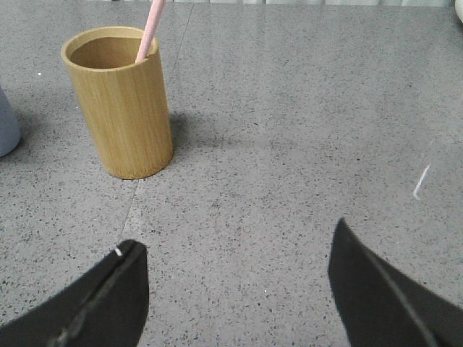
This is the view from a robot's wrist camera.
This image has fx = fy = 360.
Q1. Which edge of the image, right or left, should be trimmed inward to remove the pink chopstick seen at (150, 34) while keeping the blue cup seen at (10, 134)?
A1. right

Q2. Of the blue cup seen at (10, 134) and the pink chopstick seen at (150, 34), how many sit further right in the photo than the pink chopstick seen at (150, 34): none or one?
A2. none

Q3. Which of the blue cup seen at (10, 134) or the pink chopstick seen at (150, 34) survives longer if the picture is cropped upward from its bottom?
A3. the pink chopstick

